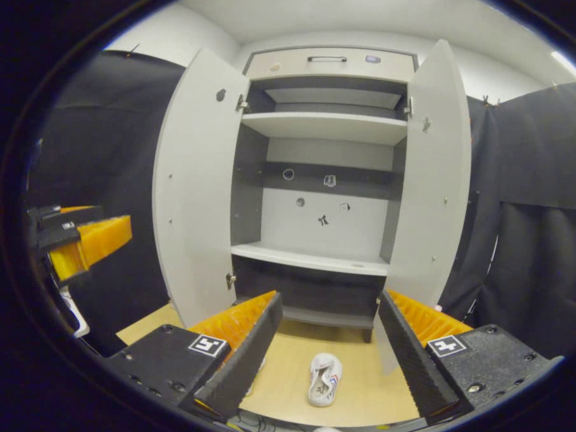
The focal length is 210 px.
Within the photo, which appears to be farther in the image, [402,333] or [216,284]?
[216,284]

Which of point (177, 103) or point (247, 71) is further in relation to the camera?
point (247, 71)

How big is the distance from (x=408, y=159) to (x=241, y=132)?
18.92 inches

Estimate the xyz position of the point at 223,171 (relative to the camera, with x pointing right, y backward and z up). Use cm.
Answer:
(-17.5, -51.4, 13.2)

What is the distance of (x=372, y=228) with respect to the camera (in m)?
0.72

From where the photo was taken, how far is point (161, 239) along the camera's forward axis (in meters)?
0.33

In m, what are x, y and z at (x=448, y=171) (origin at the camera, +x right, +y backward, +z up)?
(0.220, -0.213, 0.073)

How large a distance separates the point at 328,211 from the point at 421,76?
0.61 meters

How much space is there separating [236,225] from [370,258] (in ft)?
1.54

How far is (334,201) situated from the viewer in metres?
0.75

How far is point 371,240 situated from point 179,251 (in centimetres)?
65.0

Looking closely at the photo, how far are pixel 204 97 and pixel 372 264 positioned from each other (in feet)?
2.13

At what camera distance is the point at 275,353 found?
1.598ft

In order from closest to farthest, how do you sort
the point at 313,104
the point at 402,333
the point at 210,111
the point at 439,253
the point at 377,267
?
1. the point at 402,333
2. the point at 439,253
3. the point at 210,111
4. the point at 377,267
5. the point at 313,104

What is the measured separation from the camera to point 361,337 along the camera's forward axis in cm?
54.4

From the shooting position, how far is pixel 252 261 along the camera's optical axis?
0.74 meters

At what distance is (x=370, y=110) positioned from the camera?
653mm

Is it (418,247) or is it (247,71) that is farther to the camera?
(247,71)

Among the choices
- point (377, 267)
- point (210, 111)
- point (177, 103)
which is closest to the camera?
point (177, 103)

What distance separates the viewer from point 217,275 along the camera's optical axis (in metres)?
0.52

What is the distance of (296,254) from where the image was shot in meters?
0.60

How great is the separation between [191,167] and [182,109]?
0.14 meters

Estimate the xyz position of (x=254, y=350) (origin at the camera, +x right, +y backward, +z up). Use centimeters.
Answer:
(-2.3, -8.9, -8.4)
